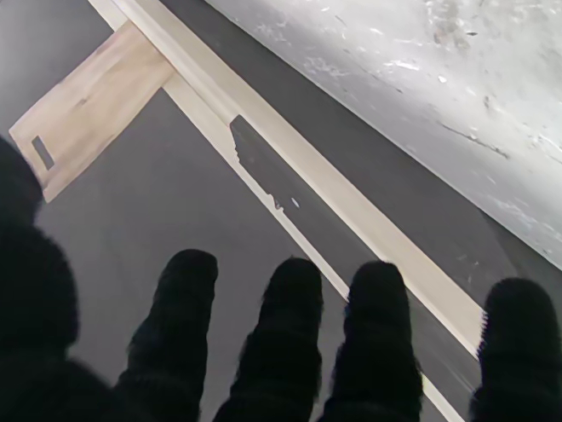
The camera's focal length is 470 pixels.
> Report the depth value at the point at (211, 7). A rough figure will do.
73 cm
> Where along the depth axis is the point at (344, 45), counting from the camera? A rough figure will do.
44 cm
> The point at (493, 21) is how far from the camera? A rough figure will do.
25 cm
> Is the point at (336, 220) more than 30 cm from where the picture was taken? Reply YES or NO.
YES
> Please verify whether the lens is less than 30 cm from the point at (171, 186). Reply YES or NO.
NO
